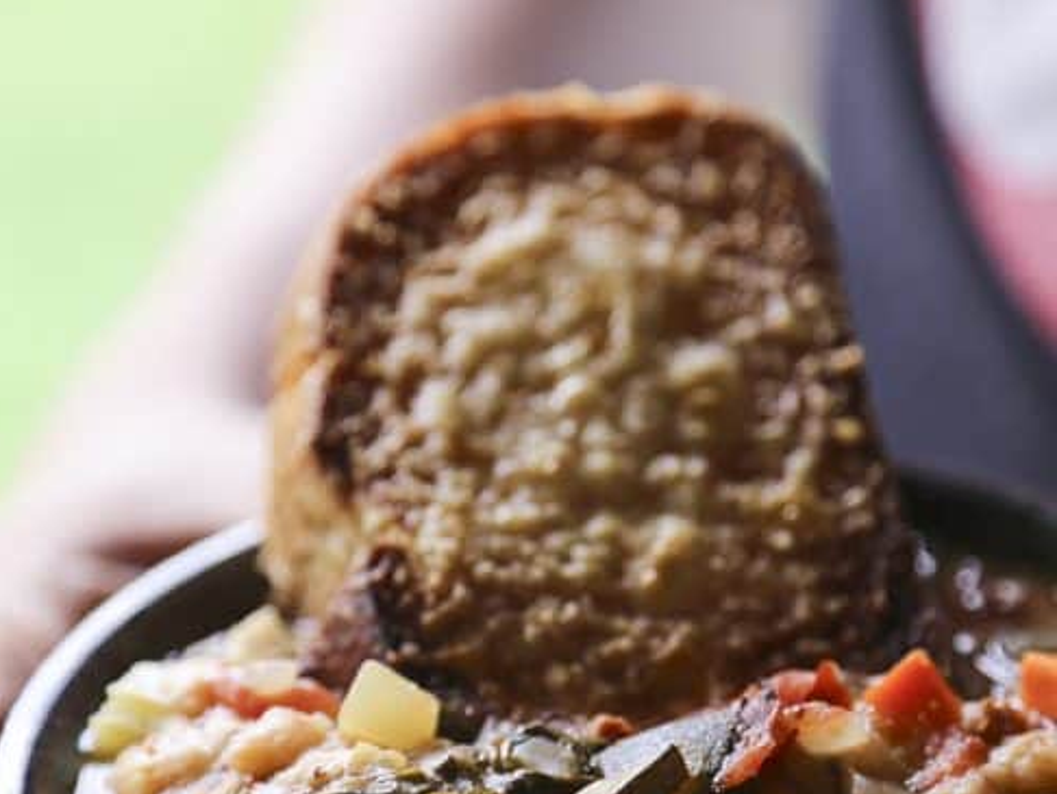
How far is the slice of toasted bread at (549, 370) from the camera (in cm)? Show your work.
Opposite edges: (264, 556), (910, 556)
Actual size ~ 8.3 cm
Size in the image = 910 - 264 = 646 px
Focal length ~ 5130 px
Depth = focal length * actual size / size in the image = 5130 * 8.3 / 646 = 65.9 cm
